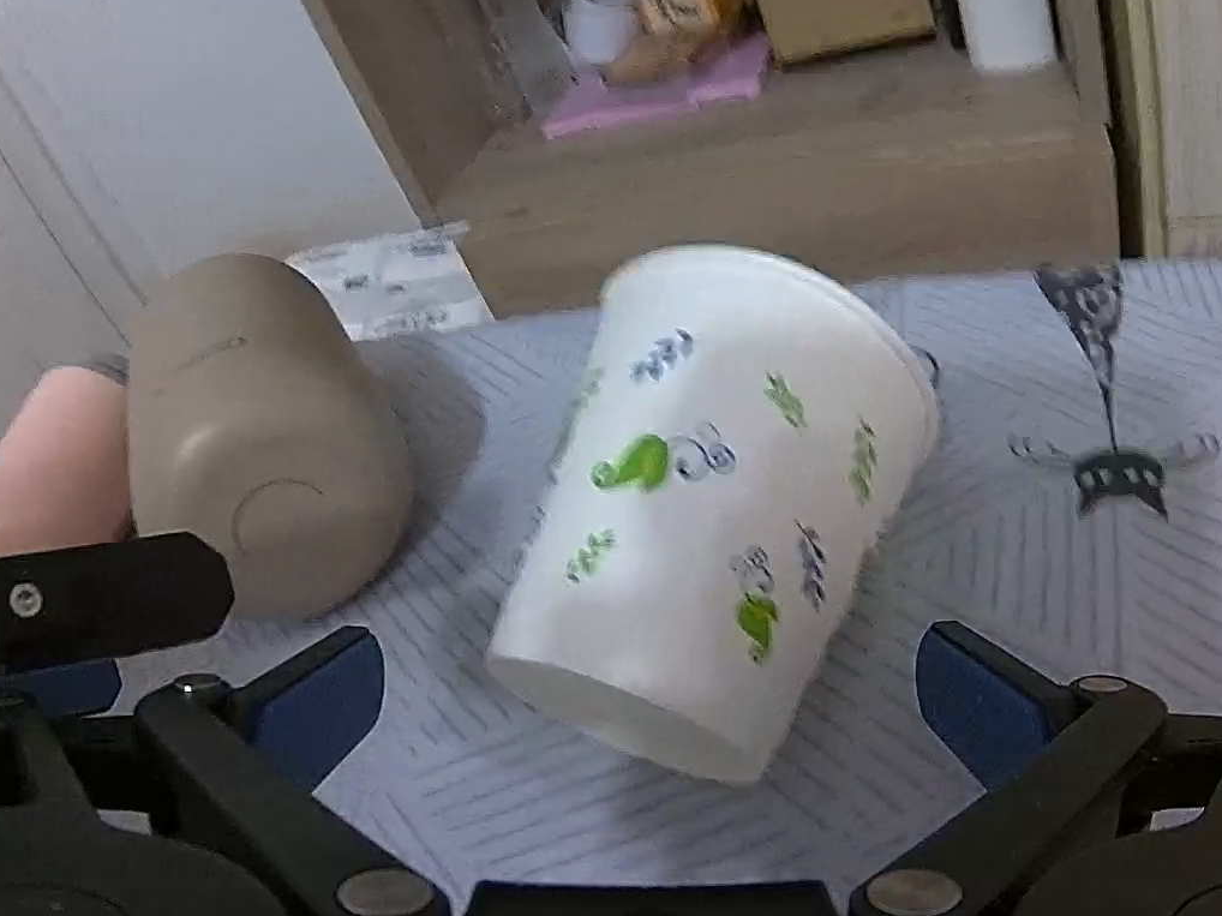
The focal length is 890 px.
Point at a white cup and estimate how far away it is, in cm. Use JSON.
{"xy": [754, 421], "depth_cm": 14.5}
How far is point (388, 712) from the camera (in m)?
0.200
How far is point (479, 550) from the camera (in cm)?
22.9
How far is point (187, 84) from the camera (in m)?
1.016
